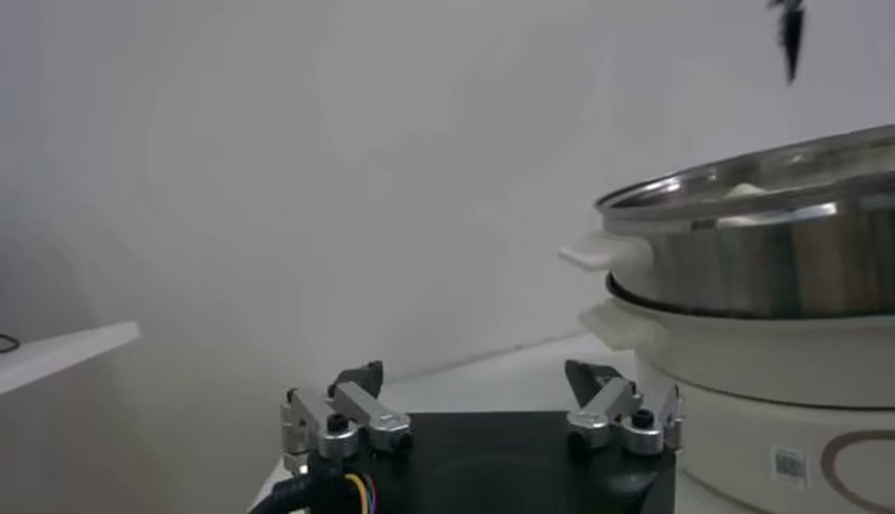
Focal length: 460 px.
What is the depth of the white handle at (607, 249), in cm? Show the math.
Physical size ≈ 7.0 cm
Edges: (559, 253), (650, 247)
Size in pixels = sqrt((650 - 559)^2 + (253 - 247)^2) = 91 px
Depth = focal length * physical size / size in pixels = 460 * 7.0 / 91 = 35.4 cm
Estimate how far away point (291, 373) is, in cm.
70.2
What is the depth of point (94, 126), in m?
0.629
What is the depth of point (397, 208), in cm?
66.4
